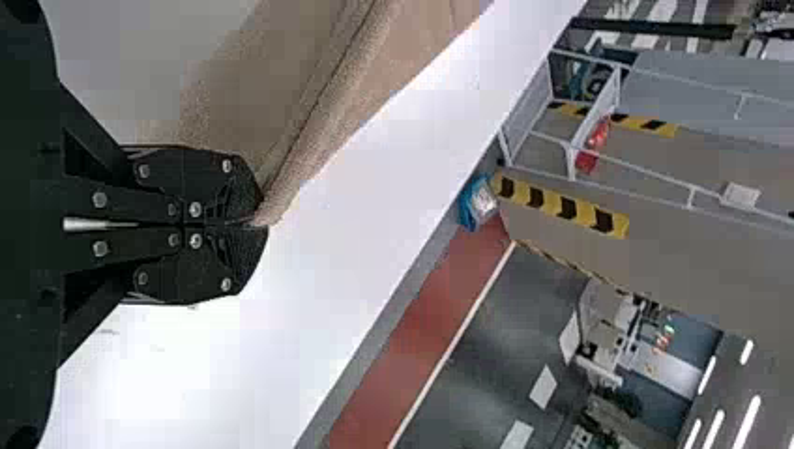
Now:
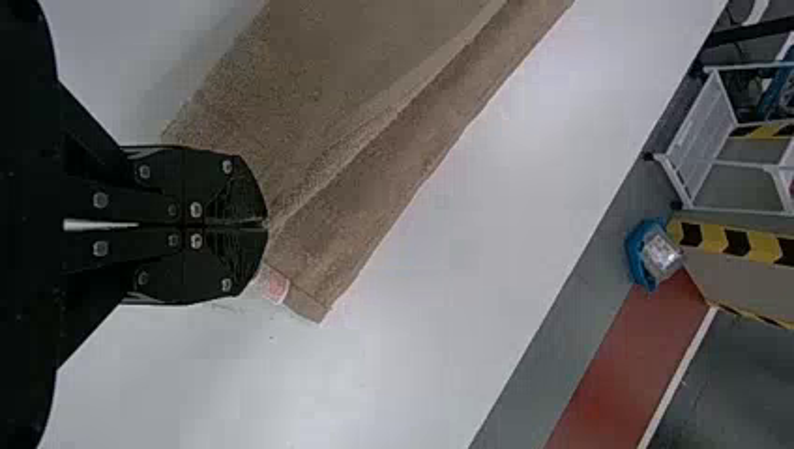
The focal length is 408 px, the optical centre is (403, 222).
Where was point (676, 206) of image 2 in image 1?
[501, 163]
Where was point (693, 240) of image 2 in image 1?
[507, 193]
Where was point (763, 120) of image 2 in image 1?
[570, 98]
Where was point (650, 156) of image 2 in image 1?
hidden
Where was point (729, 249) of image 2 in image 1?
[530, 203]
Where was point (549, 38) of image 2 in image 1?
[423, 77]
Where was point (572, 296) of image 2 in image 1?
hidden
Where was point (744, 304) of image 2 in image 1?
[534, 241]
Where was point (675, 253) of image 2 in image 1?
[493, 202]
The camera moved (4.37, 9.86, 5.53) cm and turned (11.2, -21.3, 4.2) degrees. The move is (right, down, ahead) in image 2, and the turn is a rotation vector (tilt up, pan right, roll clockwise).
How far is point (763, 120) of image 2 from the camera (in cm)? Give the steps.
Match in image 1: (570, 98)
Lens distortion: small
Without the rotation = (570, 98) rotated by (-11.2, 21.3, -4.2) degrees = (765, 141)
Parallax in y = 141 - 120 = 21 px
Pixels from centre = 141 - 222 = -81 px
Depth = (focal length * move down - pixels from centre * move ahead) / parallax = (408 * 9.86 - (-81) * 5.53) / 21 = (4022.88 - (-447.93)) / 21 = 4470.81 / 21 = 212.9 cm
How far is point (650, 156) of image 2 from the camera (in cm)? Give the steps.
Match in image 1: hidden, so can't triangulate
Estimated depth: about 190.6 cm
